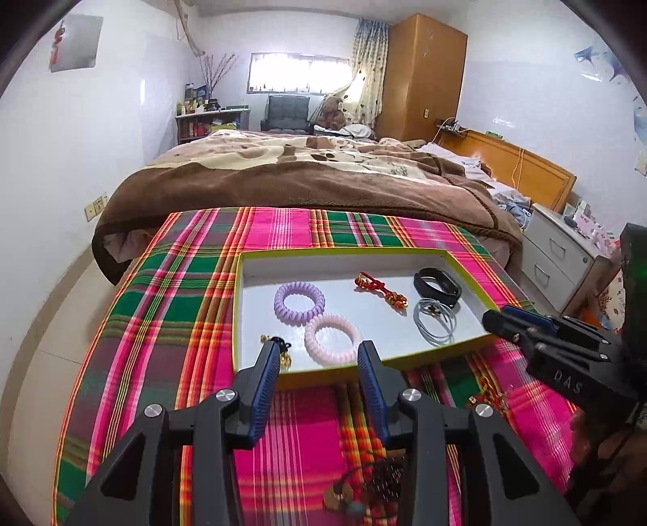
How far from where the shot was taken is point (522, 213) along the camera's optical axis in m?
0.91

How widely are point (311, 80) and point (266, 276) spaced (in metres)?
2.99

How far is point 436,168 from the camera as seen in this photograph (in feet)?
3.96

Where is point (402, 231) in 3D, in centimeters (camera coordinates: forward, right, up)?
(42.1, 14.5, 9.2)

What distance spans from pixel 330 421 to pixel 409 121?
241.0 cm

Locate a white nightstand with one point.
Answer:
(555, 258)

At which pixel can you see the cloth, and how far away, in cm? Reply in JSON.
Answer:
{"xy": [190, 307], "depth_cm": 23.4}

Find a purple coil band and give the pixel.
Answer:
(299, 302)

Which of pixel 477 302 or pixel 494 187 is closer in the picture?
pixel 477 302

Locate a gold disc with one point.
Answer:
(335, 497)

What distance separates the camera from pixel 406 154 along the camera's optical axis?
125.5 centimetres

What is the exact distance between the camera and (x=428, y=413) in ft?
0.22

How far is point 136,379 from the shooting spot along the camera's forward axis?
0.521 feet

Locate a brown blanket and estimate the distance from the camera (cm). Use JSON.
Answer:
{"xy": [283, 177], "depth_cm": 74.4}

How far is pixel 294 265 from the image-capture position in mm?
283

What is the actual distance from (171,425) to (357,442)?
0.14 metres

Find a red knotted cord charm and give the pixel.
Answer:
(395, 299)

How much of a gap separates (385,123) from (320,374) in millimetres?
2763

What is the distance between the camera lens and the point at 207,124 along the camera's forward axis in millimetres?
2033

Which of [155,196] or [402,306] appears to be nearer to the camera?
[402,306]

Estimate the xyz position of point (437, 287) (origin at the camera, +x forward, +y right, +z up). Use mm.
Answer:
(304, 154, -6)

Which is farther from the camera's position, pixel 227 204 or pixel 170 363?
pixel 227 204

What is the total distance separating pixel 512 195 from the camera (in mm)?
1028
